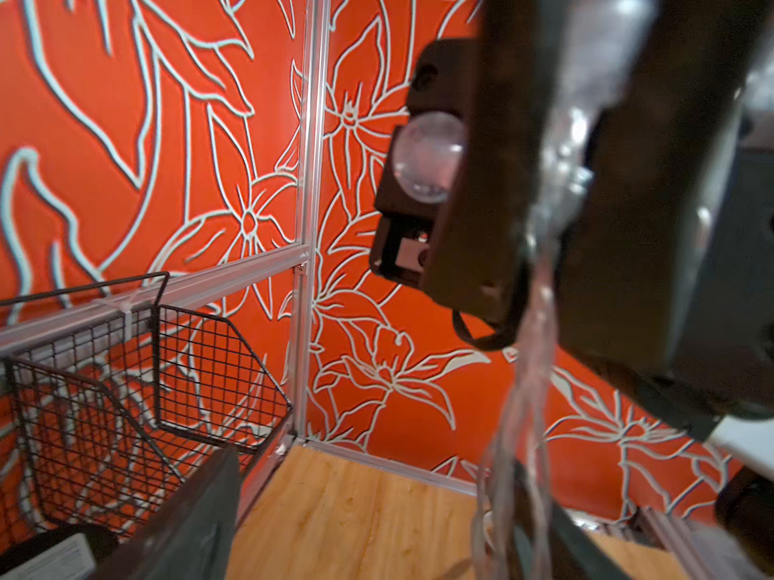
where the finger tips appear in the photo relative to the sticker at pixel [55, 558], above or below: above
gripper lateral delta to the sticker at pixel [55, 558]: left: 18.8 cm
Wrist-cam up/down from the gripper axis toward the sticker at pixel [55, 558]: down
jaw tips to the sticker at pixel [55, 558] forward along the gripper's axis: 4.2 cm
